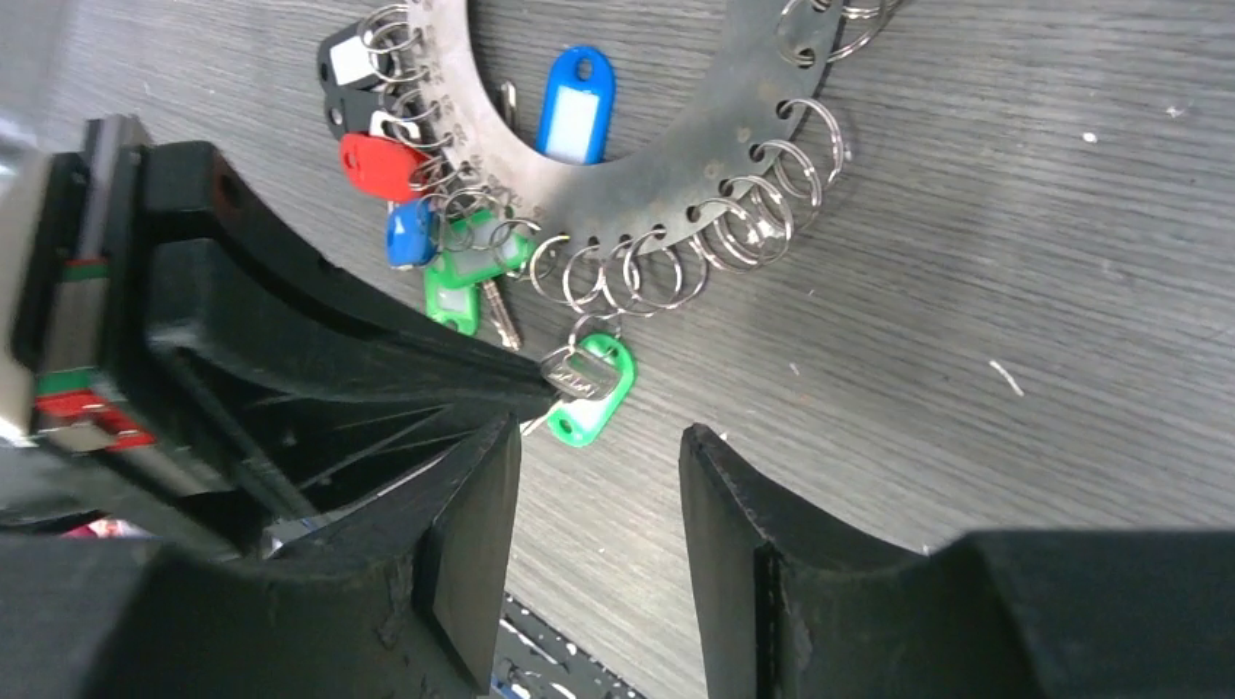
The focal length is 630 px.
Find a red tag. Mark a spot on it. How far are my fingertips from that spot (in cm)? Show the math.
Where the fingertips would meet: at (597, 433), depth ≈ 14.9 cm
Red tag: at (379, 160), depth ≈ 22.8 cm
Forward = object depth − fingertip depth = 22.8 − 14.9 = 7.9 cm
Right of the fingertips ≈ -8.1 cm
Down from the fingertips ≈ -9.0 cm
Total distance = √(forward² + right² + down²) = √(7.9² + (-8.1)² + (-9.0)²) = 14.5 cm
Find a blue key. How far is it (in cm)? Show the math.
Pixel: (409, 224)
Edge pixels: (407, 204), (413, 267)
Size in pixels = √((413 − 407)² + (267 − 204)²) = 63 px
Real size ≈ 2.3 cm
Distance = focal length × real size / size in pixels = 630 × 2.3 / 63 = 23.0 cm
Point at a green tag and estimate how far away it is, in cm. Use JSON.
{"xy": [580, 418], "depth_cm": 21.4}
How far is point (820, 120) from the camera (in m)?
0.14
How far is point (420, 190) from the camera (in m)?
0.22
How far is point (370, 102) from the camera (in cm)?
23.3
